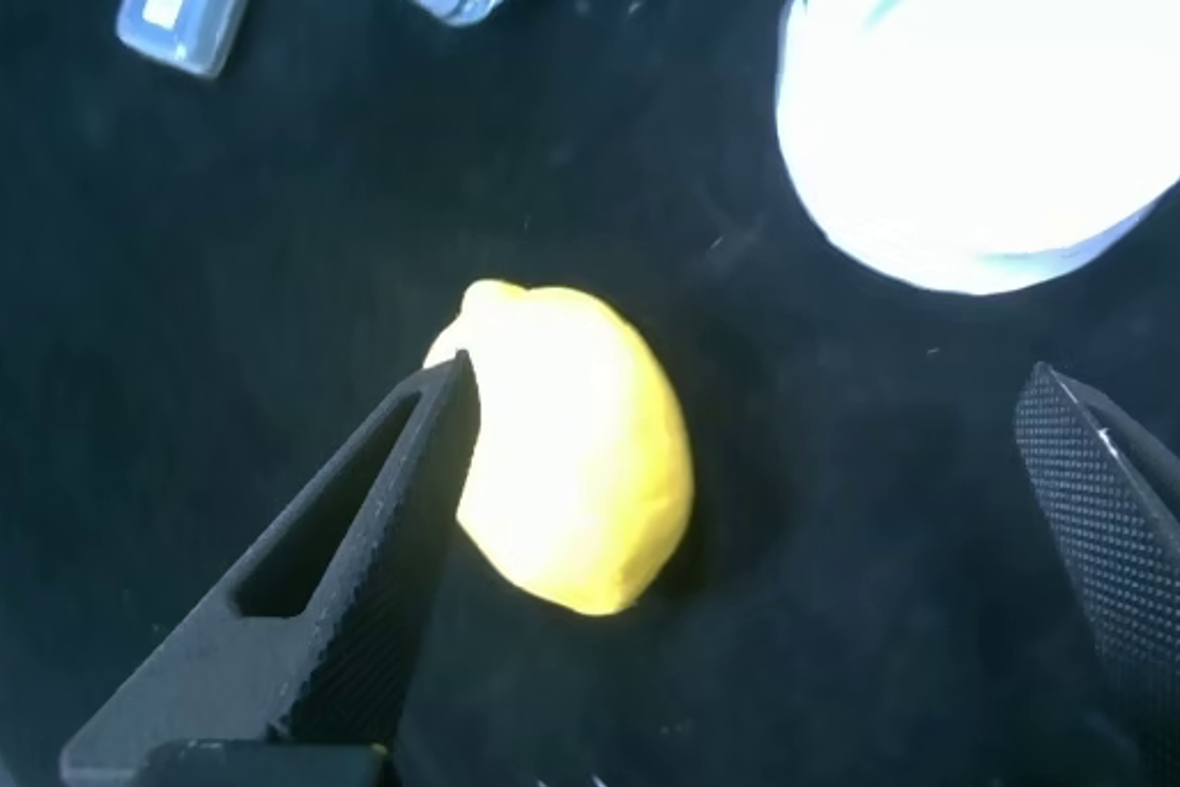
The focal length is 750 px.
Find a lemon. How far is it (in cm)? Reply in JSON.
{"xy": [573, 479], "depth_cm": 16.3}
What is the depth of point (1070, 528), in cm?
10.6
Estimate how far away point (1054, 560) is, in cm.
18.8
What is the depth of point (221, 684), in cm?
7.1
